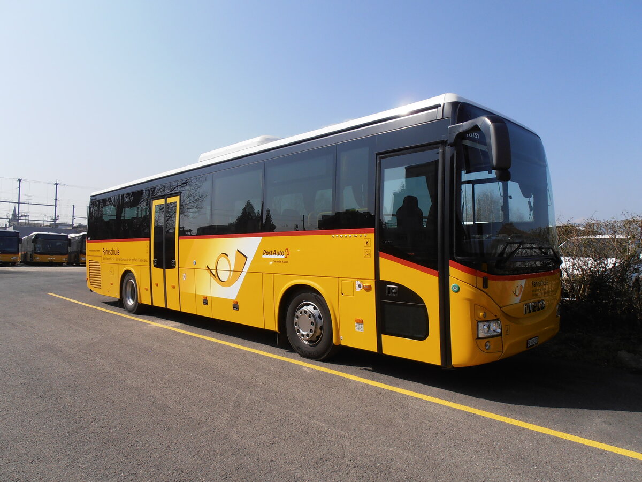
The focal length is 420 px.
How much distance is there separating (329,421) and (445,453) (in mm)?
1117

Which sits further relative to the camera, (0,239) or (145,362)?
(0,239)

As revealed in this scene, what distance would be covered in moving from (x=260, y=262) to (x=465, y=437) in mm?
4197

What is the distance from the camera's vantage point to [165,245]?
9.33m

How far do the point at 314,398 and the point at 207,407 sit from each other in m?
1.13

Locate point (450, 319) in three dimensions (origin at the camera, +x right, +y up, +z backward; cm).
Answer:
(139, -84, -457)

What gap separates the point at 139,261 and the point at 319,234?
6140mm

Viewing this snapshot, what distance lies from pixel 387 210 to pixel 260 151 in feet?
9.66

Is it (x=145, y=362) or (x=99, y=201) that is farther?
(x=99, y=201)

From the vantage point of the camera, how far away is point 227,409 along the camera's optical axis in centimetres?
436

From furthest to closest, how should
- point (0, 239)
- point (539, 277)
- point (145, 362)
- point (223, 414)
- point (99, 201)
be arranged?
1. point (0, 239)
2. point (99, 201)
3. point (145, 362)
4. point (539, 277)
5. point (223, 414)

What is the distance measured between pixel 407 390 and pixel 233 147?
223 inches

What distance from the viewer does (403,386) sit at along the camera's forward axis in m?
5.11

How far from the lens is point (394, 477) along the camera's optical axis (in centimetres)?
308

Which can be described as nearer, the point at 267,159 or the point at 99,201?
the point at 267,159

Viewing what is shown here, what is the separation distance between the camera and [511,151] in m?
4.79

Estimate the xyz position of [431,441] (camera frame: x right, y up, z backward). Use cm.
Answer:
(95, -172, -365)

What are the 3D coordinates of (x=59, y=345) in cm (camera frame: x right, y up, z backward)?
(-440, -176, -712)

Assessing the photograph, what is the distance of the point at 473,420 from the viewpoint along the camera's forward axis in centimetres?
408

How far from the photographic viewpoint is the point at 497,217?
15.5ft

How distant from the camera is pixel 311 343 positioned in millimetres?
6238

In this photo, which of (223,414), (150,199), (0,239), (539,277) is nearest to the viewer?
(223,414)

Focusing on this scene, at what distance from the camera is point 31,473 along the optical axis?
316 centimetres
